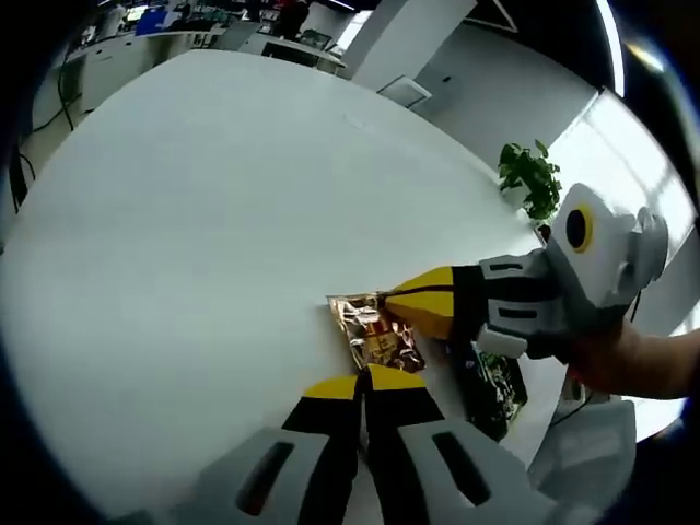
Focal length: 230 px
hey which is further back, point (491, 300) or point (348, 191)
point (348, 191)

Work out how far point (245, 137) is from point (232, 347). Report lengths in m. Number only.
0.212

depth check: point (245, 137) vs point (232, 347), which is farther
point (245, 137)

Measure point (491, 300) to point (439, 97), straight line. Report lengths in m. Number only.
3.484

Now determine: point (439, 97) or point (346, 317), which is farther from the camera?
point (439, 97)

